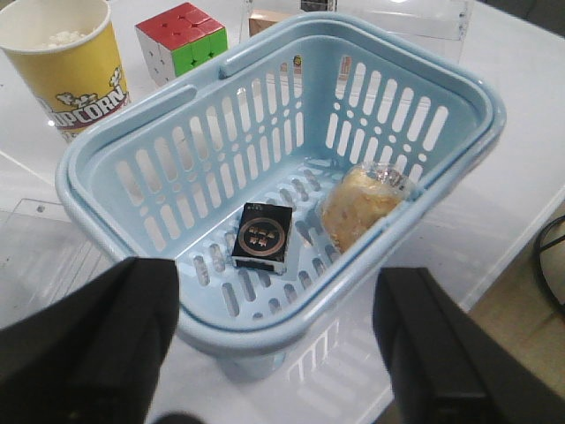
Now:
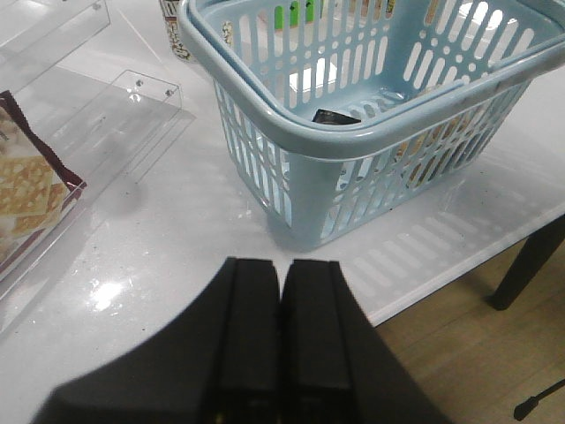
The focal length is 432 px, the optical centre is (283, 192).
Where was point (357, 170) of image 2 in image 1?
hidden
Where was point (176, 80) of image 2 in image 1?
hidden
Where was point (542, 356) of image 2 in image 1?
[507, 334]
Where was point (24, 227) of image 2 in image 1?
out of view
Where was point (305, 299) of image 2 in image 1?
on the gripper
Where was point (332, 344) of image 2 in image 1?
on the gripper
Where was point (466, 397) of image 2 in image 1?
hidden
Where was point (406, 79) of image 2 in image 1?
[329, 146]
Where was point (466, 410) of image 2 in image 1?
hidden
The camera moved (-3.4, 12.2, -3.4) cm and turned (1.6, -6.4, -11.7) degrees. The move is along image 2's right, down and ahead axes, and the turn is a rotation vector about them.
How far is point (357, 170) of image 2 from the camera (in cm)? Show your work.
In image 1: hidden, so can't triangulate
Estimated depth ~ 33.4 cm
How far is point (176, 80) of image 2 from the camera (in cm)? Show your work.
In image 1: hidden, so can't triangulate
Estimated depth ~ 59.8 cm
